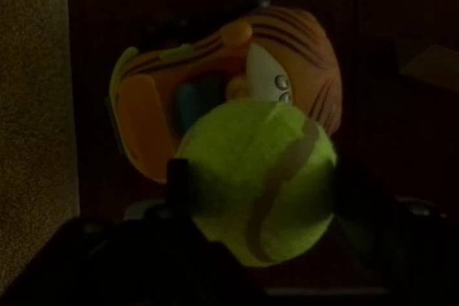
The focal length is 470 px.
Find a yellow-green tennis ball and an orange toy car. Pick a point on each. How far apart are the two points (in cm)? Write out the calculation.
Yellow-green tennis ball: pixel (257, 148), depth ~ 16.2 cm
Orange toy car: pixel (266, 59), depth ~ 21.5 cm
Offset in the image plane ~ 4.0 cm
Depth offset = 21.5 - 16.2 = 5.3 cm
Straight-line distance = sqrt(offset in the image plane**2 + depth offset**2) = sqrt(4.0**2 + 5.3**2) = 6.6 cm
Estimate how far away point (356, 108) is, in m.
0.287
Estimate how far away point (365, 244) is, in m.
0.140
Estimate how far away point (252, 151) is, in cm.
16.2
